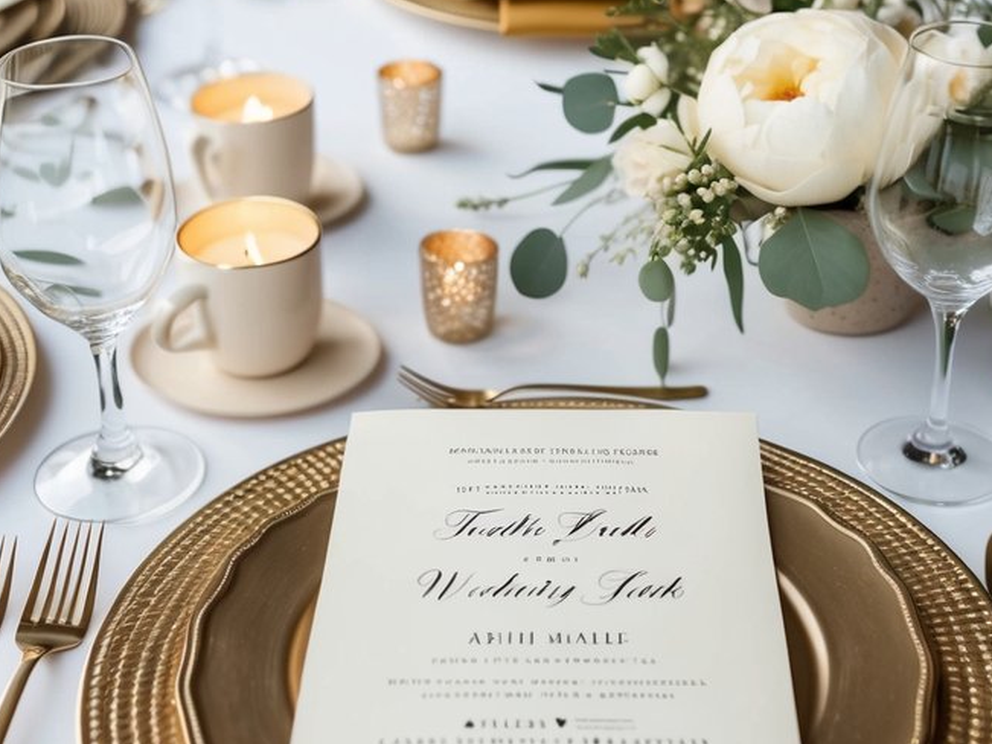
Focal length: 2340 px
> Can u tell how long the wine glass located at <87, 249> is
0.211 m
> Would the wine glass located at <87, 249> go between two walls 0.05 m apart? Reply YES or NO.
NO
